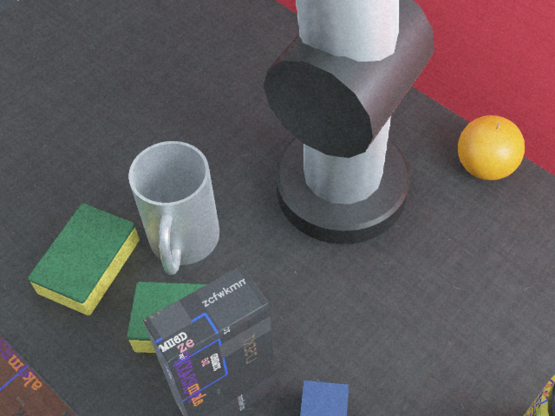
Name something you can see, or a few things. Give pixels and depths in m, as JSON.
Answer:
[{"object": "mug", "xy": [183, 218], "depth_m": 0.730}, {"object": "box", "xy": [216, 346], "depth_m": 0.576}, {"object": "sponge", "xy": [84, 258], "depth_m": 0.770}]

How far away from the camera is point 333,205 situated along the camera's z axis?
0.79m

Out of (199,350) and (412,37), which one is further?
(412,37)

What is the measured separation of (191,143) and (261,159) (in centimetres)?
8.6

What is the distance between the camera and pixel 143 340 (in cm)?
72.1

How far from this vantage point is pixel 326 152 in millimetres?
698

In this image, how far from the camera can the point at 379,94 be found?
0.63 metres

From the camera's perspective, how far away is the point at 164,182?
79.5cm

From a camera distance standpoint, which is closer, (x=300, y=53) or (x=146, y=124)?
(x=300, y=53)

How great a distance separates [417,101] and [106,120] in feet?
1.22

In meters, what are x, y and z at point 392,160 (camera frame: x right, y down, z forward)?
(0.125, -0.051, 0.824)

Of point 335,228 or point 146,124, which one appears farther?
point 146,124

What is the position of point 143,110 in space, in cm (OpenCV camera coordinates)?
(-16.0, -11.7, 92.0)

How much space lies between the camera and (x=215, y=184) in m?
0.86

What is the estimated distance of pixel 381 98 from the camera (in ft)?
2.08

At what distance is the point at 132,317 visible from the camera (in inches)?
28.71

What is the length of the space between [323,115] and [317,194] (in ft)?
0.50

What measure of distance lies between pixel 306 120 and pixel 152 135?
0.28 meters
